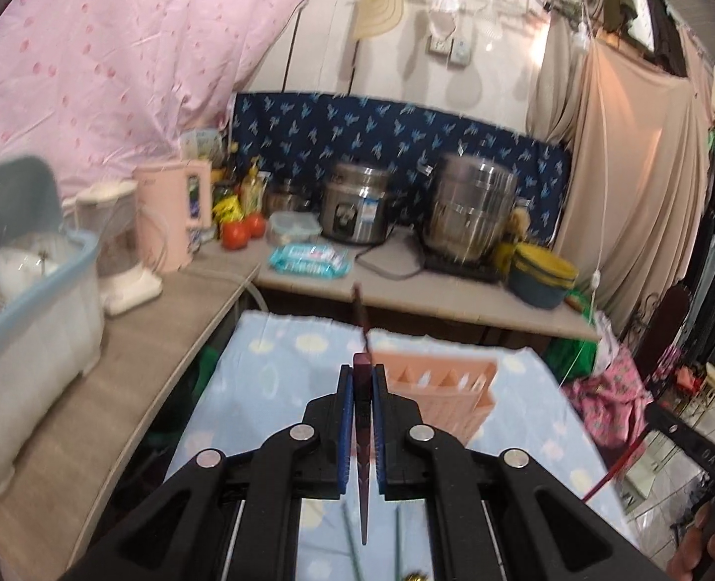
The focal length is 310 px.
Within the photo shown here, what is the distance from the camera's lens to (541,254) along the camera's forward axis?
3.044 ft

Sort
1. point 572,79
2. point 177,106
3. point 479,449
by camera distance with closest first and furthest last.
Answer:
1. point 479,449
2. point 177,106
3. point 572,79

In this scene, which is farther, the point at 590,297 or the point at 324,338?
the point at 590,297

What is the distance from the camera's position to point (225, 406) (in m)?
0.391

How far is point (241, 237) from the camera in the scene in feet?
2.703

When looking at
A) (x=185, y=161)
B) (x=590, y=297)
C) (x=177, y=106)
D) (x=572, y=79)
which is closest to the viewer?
(x=185, y=161)

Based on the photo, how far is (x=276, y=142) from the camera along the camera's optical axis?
3.698 feet

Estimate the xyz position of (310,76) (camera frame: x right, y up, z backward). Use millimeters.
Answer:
(-206, 914, -1061)

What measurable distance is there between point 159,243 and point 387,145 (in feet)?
2.935

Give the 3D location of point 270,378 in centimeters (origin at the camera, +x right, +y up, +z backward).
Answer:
(-13.8, -14.0, -45.9)

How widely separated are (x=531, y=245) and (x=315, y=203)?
867mm

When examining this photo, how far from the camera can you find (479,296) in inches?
33.31

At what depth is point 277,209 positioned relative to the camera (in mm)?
1086

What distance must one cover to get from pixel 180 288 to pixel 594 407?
133.8cm

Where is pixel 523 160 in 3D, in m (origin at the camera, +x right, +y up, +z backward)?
(0.696, 0.549, -1.066)

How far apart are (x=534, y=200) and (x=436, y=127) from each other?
498mm

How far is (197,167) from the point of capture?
0.554 m

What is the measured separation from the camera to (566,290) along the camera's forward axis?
798mm

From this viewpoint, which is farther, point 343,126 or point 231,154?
point 343,126

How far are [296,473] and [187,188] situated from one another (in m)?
0.689

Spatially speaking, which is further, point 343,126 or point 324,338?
point 343,126

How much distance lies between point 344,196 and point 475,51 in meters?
0.939

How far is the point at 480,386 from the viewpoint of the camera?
0.392 meters
